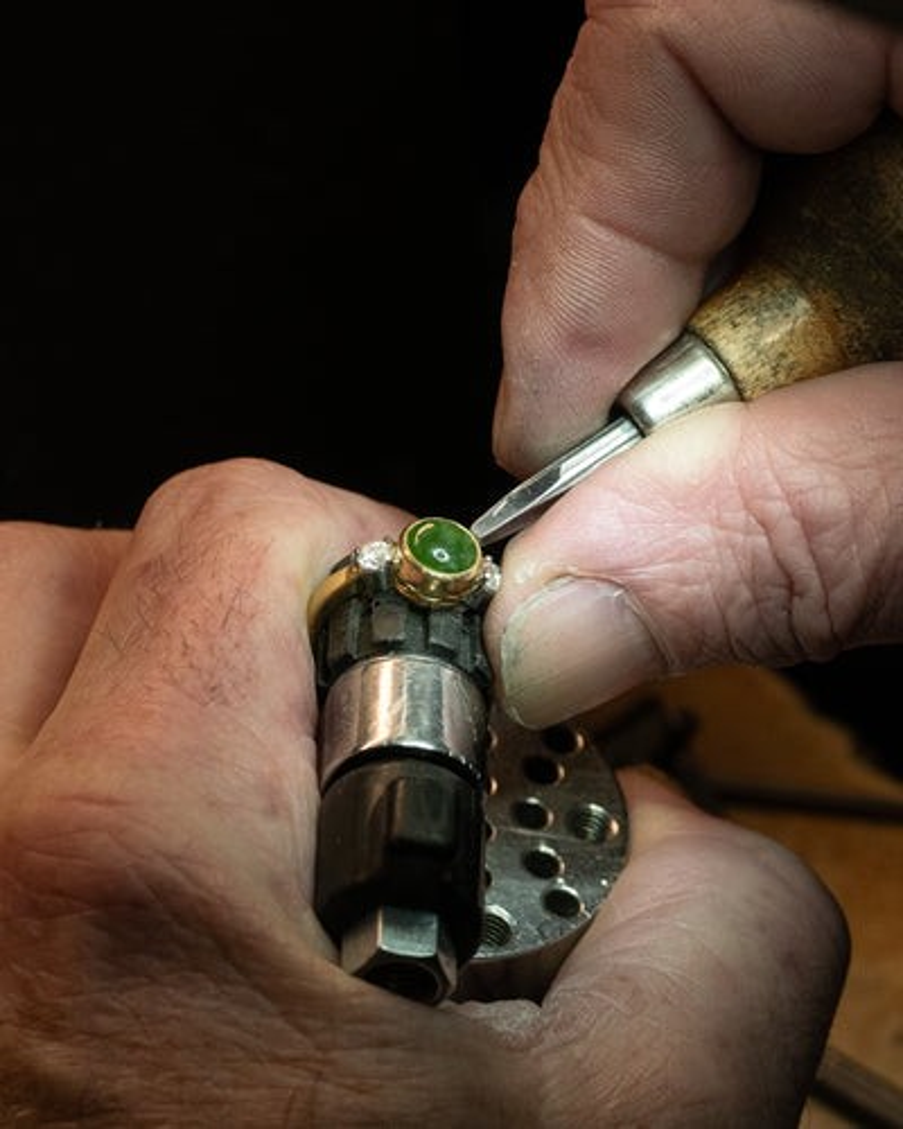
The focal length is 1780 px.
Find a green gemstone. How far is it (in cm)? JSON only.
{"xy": [443, 545], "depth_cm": 22.2}
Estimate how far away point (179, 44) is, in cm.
29.2
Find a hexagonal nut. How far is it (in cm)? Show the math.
Position in the image: (402, 954)
Edges: (346, 933), (457, 974)
Size in the image = √((457 − 346)² + (974 − 933)²) = 118 px
Actual size ≈ 1.3 cm
Depth = focal length × actual size / size in the image = 1780 × 1.3 / 118 = 19.6 cm
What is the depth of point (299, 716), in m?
0.212
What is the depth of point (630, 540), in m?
0.229
